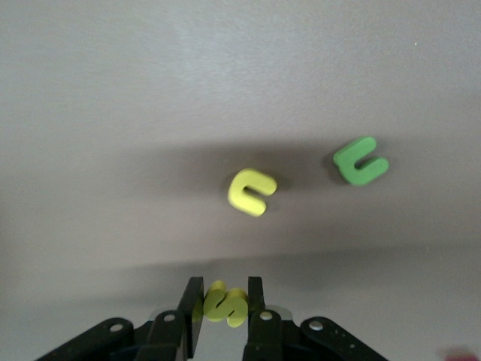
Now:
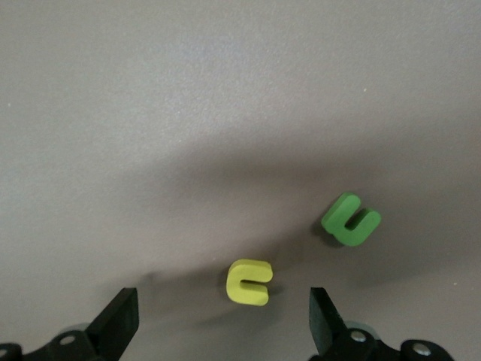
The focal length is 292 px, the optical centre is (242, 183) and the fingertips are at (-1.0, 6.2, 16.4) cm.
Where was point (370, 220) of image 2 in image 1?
[377, 166]
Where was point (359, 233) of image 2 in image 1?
[364, 175]
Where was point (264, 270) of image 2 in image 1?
[269, 184]
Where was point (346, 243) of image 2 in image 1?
[350, 180]
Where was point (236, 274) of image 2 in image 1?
[241, 180]
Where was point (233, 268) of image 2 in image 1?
[240, 174]
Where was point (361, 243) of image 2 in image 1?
[363, 184]
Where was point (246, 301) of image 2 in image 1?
[244, 206]
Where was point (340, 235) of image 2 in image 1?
[347, 172]
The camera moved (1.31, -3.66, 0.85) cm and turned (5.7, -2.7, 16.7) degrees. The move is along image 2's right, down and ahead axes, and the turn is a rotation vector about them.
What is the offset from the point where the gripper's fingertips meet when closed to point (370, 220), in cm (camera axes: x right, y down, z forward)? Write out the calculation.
In image 1: (377, 166)
Lens distortion: small
With the camera's turn undone = (377, 166) rotated by (-5.7, 2.7, -16.7) degrees = (386, 154)
Parallax in y = 154 − 220 = -66 px
Pixels from centre = 154 − 183 = -29 px
Depth = (focal length × move down − pixels from centre × move ahead) ÷ parallax = (292 × (-3.66) − (-29) × 0.85) ÷ (-66) = (-1068.72 − (-24.65)) ÷ (-66) = -1044.07 ÷ (-66) = 15.8 cm
Right of the camera = (x − centre x) × depth ÷ focal length = (370 − 242) × 15.8 ÷ 292 = 6.9 cm
Down from the camera = (y − centre y) × depth ÷ focal length = (220 − 183) × 15.8 ÷ 292 = 2.0 cm
Offset = (right, down, depth) − fingertips = (6.9, 2.0, 15.8) − (-1.0, 6.2, 16.4) = (7.9, -4.2, -0.6) cm
Is that point where the fingertips would close? no
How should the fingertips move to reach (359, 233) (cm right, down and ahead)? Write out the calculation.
In image 1: (364, 175)
Lens distortion: small
With the camera's turn undone = (364, 175) rotated by (-5.7, 2.7, -16.7) degrees = (376, 166)
Parallax in y = 166 − 233 = -67 px
Pixels from centre = 166 − 183 = -17 px
Depth = (focal length × move down − pixels from centre × move ahead) ÷ parallax = (292 × (-3.66) − (-17) × 0.85) ÷ (-67) = (-1068.72 − (-14.45)) ÷ (-67) = -1054.27 ÷ (-67) = 15.7 cm
Right of the camera = (x − centre x) × depth ÷ focal length = (359 − 242) × 15.7 ÷ 292 = 6.3 cm
Down from the camera = (y − centre y) × depth ÷ focal length = (233 − 183) × 15.7 ÷ 292 = 2.7 cm
Offset = (right, down, depth) − fingertips = (6.3, 2.7, 15.7) − (-1.0, 6.2, 16.4) = (7.3, -3.5, -0.7) cm
Is that point where the fingertips would close? no
